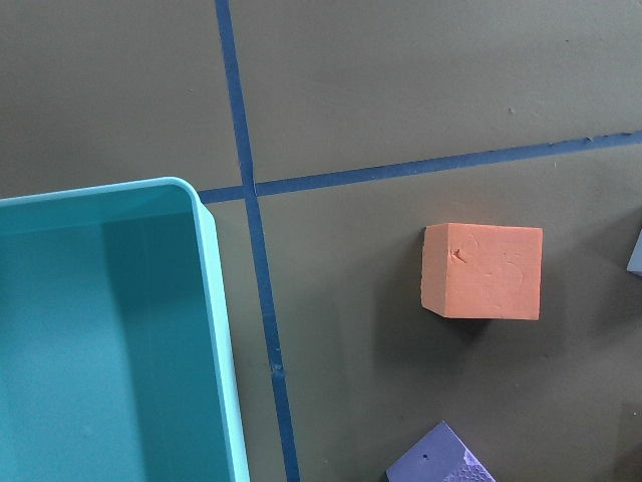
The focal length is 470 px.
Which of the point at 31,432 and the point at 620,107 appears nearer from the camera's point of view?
the point at 31,432

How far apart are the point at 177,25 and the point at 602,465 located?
47.1 cm

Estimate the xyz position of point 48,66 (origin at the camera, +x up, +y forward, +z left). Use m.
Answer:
(0.128, 0.336, 0.197)

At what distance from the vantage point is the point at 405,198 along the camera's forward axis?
1.164 feet

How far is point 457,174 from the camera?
357 millimetres

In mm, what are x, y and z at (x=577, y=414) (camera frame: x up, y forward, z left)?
(-134, 366, -201)

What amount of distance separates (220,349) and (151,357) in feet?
0.362

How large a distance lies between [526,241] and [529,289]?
3.1 centimetres

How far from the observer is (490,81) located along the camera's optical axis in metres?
0.358

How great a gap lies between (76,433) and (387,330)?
240 millimetres

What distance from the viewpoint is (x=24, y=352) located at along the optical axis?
336 millimetres

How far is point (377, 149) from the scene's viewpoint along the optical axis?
353 mm

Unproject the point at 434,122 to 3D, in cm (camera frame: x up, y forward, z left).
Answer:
(9.3, 35.6, -8.6)

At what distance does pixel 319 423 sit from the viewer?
35.2cm

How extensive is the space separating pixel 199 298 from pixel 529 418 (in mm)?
270

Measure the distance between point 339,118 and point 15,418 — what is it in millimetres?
322

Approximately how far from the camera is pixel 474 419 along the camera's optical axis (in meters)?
0.360

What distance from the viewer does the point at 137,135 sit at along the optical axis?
13.41 inches

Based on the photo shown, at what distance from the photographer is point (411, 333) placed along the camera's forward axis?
1.169ft

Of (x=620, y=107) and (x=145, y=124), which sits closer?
(x=145, y=124)
